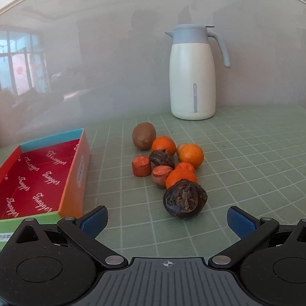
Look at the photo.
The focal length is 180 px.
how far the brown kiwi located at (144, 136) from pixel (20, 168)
about 10.6 inches

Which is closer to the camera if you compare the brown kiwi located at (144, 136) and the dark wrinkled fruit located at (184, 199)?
the dark wrinkled fruit

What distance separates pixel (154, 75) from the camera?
about 20.3 inches

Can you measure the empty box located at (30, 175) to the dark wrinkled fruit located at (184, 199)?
about 12.2 inches

